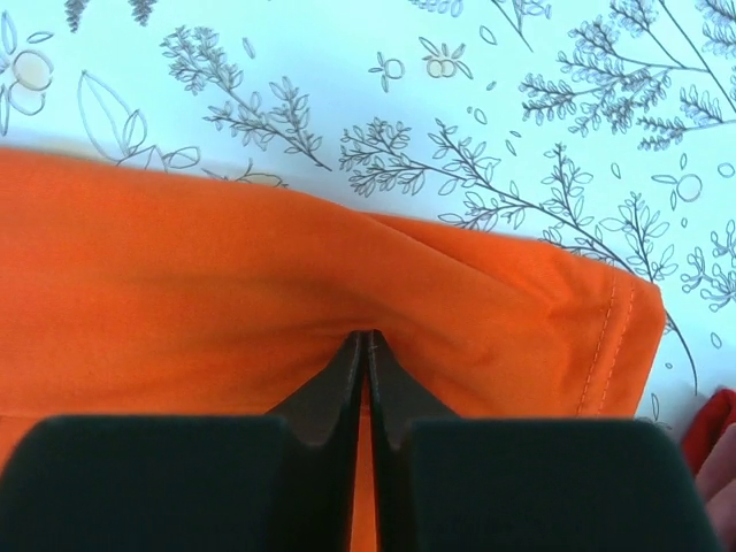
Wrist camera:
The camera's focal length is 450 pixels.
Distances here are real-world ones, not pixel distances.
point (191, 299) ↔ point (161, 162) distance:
0.043 meters
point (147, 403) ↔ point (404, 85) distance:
0.126 meters
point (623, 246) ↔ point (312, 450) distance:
0.148 meters
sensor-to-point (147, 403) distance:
0.139 meters
